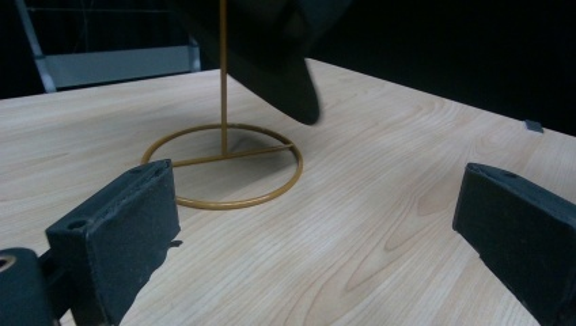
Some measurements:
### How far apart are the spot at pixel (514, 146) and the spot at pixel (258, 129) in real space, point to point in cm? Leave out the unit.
34.6

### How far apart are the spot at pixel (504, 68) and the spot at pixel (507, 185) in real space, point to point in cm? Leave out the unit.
60.6

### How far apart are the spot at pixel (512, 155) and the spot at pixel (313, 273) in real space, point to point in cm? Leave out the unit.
33.1

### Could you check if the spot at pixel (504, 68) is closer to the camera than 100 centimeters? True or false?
true

